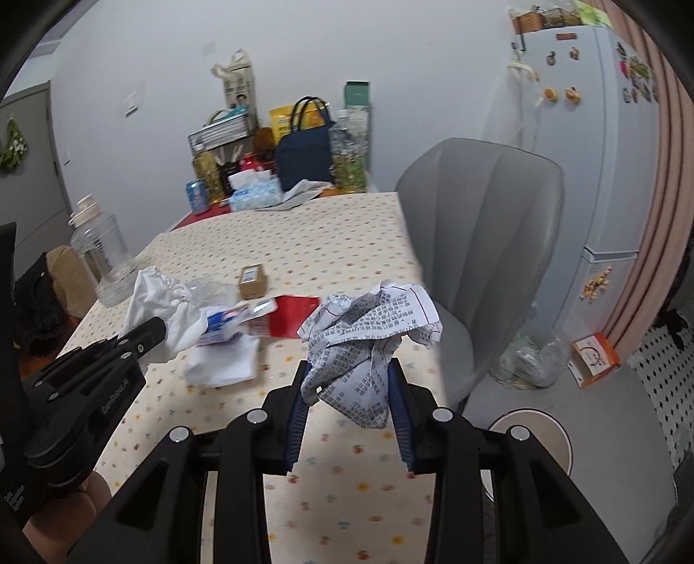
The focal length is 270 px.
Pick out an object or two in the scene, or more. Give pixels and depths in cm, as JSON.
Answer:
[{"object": "grey chair", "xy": [482, 242], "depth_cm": 56.2}, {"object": "flat white napkin", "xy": [223, 364], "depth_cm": 24.4}, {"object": "crumpled printed paper", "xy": [369, 334], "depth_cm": 11.1}, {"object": "small brown box", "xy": [253, 281], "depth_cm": 33.3}]

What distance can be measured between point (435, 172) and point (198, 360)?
0.68 metres

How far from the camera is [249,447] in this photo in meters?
0.06

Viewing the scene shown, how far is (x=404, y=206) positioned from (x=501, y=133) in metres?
0.68

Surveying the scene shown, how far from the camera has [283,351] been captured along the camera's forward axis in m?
0.27

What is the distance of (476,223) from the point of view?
0.58m

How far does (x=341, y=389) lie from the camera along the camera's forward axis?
115 mm

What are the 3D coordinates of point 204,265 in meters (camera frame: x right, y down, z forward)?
(-0.267, -0.061, 0.448)

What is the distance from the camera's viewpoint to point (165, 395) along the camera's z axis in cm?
23.0

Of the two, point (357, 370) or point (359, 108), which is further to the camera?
point (359, 108)

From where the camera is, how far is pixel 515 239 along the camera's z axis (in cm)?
45.4

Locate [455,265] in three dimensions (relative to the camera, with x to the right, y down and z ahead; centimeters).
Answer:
(28.7, -8.5, 65.8)

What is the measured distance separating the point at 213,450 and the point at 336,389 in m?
0.06

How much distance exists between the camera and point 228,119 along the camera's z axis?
0.74 m

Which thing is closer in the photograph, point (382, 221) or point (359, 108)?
point (382, 221)

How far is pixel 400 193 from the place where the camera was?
2.230 ft

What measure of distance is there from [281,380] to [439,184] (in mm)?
621

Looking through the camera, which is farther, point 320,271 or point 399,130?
point 399,130
